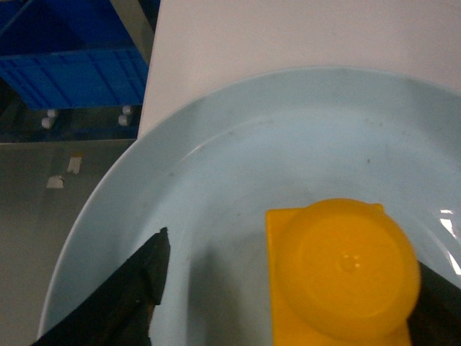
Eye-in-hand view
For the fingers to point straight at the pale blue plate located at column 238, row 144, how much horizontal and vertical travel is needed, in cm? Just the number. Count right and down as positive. [-0.7, -2.0]
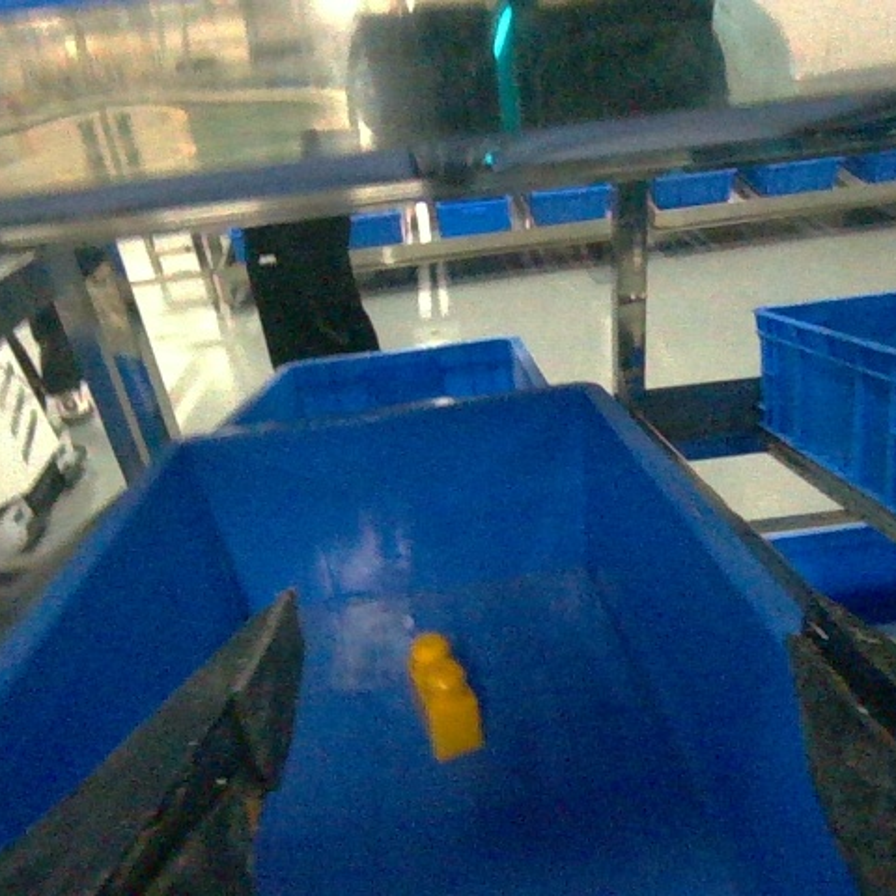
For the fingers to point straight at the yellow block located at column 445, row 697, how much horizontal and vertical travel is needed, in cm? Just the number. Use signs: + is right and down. [-2.5, +29.0]
